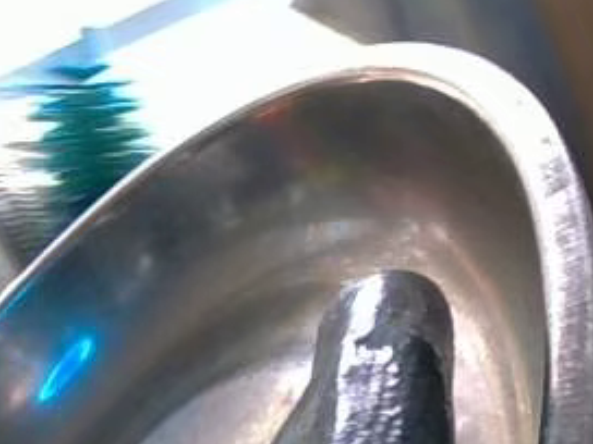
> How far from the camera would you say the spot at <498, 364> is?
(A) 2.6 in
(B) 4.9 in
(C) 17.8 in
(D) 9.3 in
B
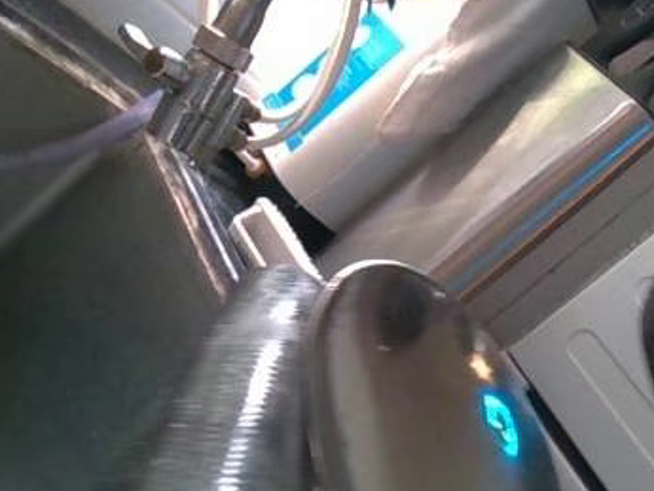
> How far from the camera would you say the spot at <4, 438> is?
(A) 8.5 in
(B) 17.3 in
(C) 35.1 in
B
